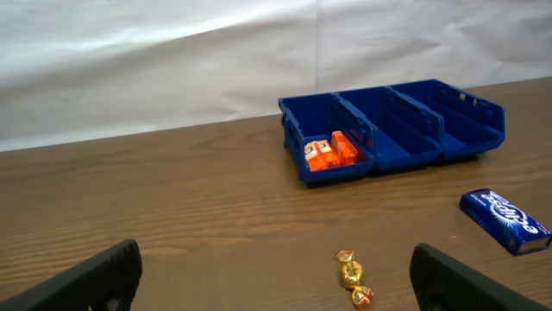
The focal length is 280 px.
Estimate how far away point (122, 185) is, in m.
0.438
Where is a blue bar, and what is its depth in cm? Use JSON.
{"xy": [505, 219], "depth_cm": 28.6}
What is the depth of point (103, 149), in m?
0.545
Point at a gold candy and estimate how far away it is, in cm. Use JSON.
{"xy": [353, 276], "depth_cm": 26.2}
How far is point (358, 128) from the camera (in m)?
0.392
